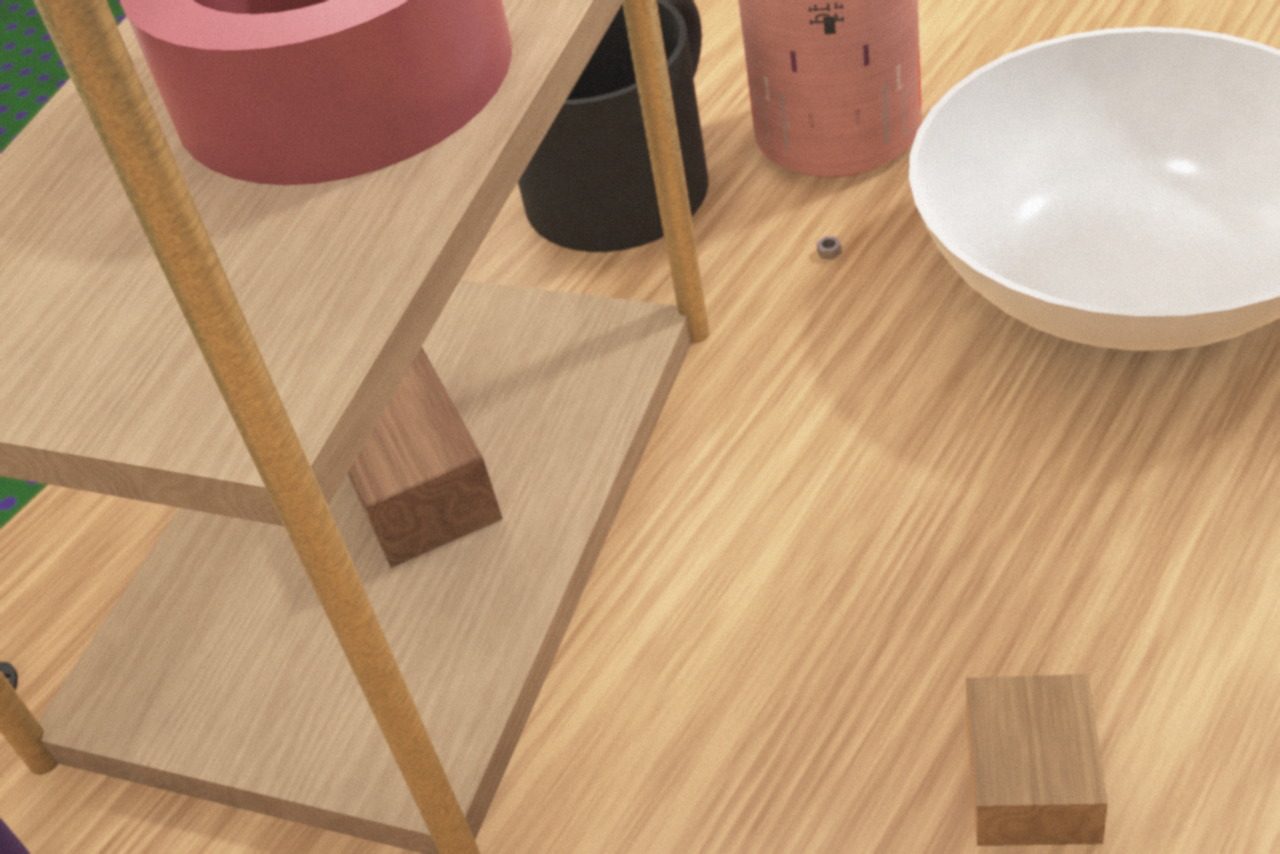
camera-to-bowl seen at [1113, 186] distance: 70.9 cm
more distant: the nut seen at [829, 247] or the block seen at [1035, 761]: The nut
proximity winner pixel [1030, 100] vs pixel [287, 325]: Pixel [287, 325]
